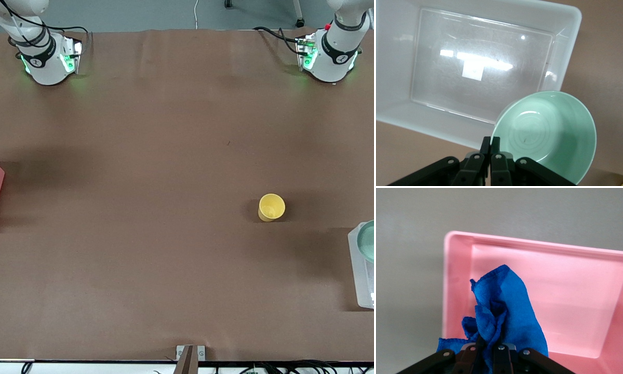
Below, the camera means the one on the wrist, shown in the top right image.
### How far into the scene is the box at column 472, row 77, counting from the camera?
33.3 centimetres

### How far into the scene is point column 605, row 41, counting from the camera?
28.6 centimetres

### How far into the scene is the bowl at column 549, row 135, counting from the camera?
19.5 centimetres

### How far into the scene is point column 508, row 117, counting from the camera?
19.1 centimetres

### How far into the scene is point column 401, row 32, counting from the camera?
30.0 centimetres

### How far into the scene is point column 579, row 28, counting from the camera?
28.9 centimetres

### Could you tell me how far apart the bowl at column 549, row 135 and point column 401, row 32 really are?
33.5 centimetres

